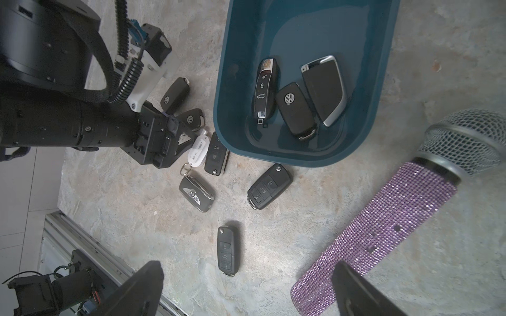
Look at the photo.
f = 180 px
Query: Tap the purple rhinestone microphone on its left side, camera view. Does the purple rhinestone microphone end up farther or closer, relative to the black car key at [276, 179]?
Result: farther
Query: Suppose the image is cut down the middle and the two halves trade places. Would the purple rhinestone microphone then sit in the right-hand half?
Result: no
